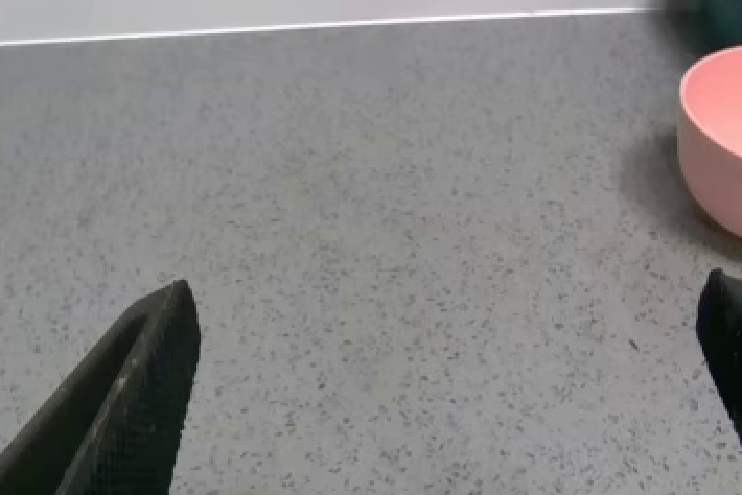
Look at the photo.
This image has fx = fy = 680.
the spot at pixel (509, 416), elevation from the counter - 0.0 in.
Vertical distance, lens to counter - 9.7 in.
